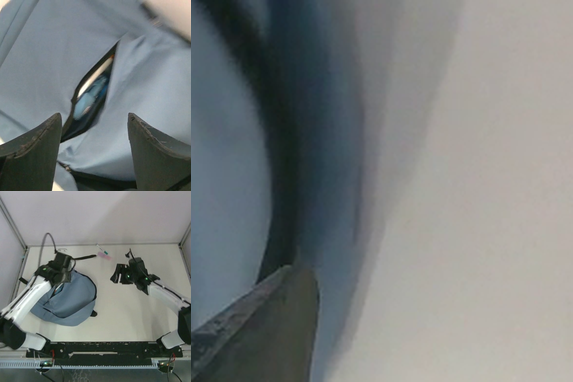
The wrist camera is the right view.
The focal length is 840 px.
- the surface at 195,240 camera distance: 0.288 m
- 3D dist the surface at 250,258 to the surface at 402,361: 0.082 m
- proximity winner the surface at 402,361 vs the surface at 273,123: the surface at 273,123
- 3D distance between the surface at 195,240 and the surface at 361,339: 0.083 m
- distance between the surface at 427,71 and the surface at 273,123: 0.076 m
